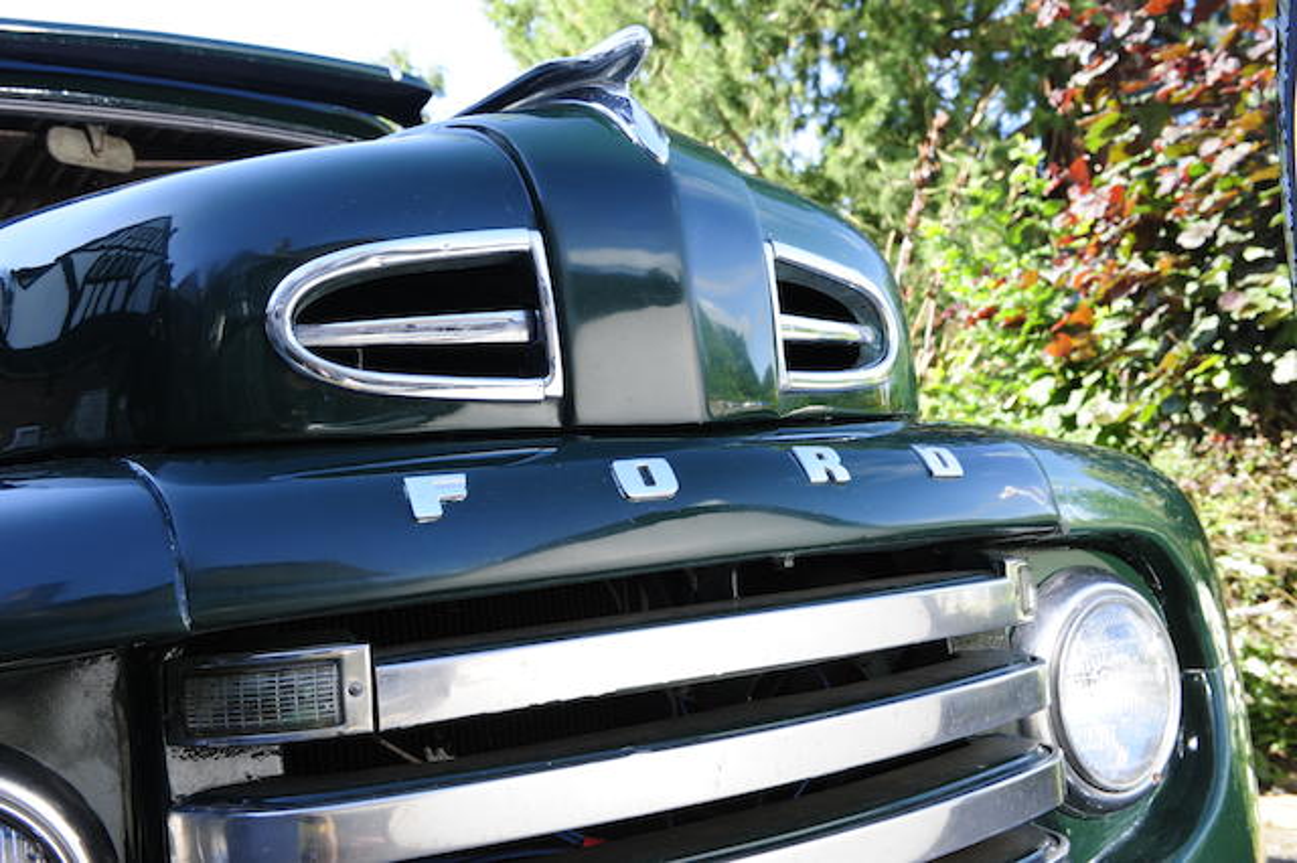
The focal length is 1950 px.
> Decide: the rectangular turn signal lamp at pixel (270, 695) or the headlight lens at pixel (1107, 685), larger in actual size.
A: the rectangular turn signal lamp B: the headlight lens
B
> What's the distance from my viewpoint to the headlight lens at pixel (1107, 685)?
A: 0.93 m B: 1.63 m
B
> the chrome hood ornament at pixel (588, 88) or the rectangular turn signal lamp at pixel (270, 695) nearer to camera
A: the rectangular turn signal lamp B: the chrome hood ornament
A
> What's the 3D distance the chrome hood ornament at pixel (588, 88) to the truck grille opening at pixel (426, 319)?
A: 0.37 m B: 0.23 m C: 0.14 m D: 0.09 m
A
